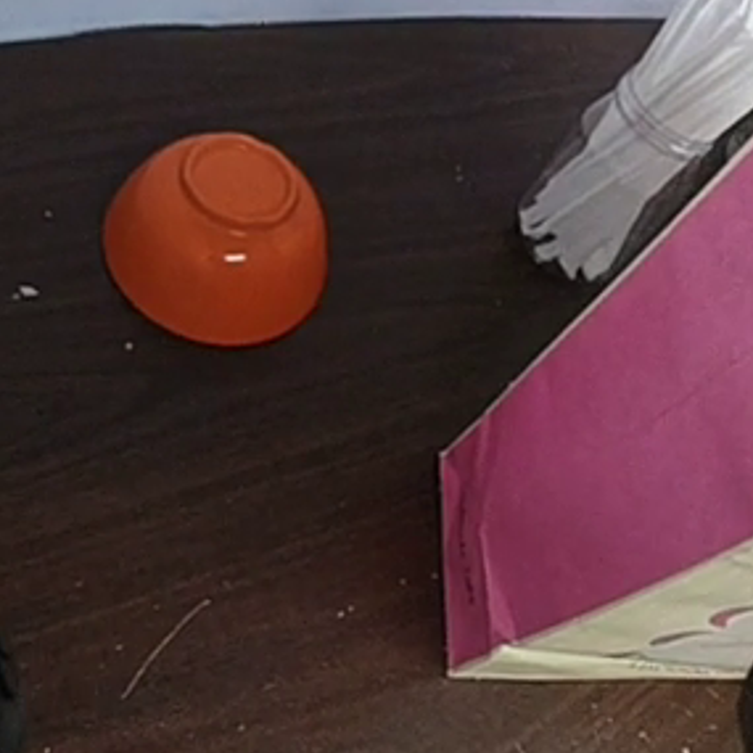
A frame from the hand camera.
Question: Check whether the width of the orange bowl is under 9 cm.
Answer: No.

Question: What's the z-distance of the orange bowl from the camera?
Answer: Roughly 39.7 cm.

